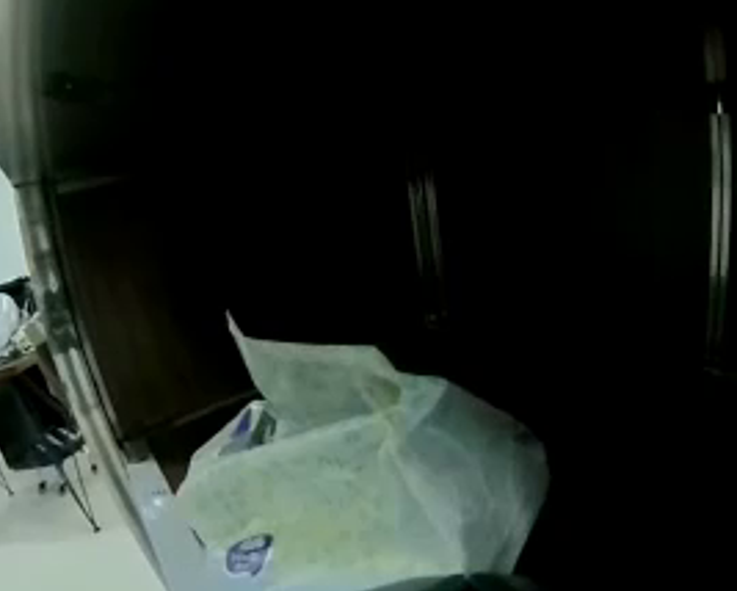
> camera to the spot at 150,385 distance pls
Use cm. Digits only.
38.3
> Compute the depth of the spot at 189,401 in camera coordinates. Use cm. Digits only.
40.0
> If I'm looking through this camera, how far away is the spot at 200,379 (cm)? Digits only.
40.8
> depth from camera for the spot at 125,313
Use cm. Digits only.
37.5
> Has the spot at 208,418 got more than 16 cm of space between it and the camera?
yes
